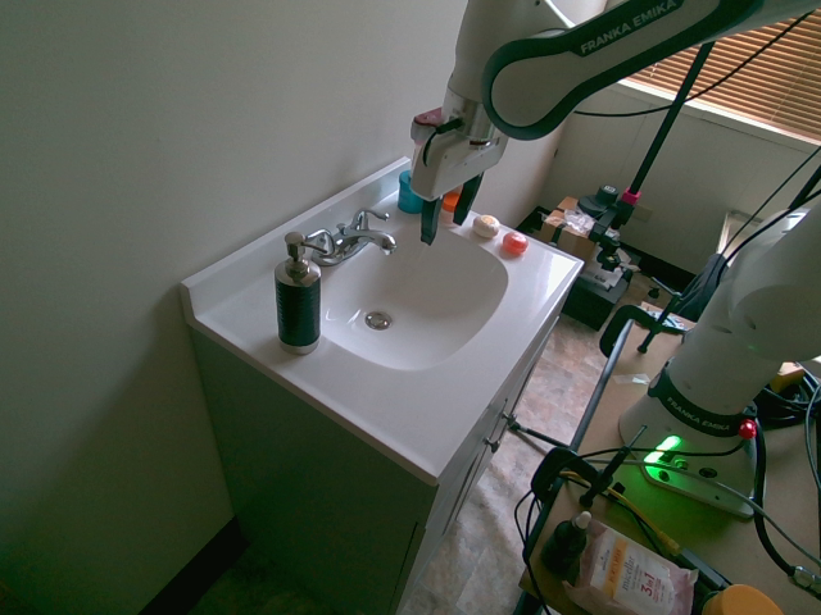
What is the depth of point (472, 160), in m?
0.722
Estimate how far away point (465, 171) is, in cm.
72.1
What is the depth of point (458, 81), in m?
0.637
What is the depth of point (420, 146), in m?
0.654
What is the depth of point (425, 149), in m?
0.638
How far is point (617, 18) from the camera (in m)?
0.460
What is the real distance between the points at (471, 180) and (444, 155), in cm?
14.4
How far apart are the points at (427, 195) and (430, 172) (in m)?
0.034
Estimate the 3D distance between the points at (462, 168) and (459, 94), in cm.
10.3
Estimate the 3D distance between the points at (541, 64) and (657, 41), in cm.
10.2
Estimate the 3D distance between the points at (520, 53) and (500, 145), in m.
0.260
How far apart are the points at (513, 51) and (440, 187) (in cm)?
21.2
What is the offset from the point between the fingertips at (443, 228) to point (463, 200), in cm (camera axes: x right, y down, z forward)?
3.3, -4.5, 0.0
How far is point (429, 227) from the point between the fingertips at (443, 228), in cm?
5.8
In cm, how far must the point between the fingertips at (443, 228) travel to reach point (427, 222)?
6.3
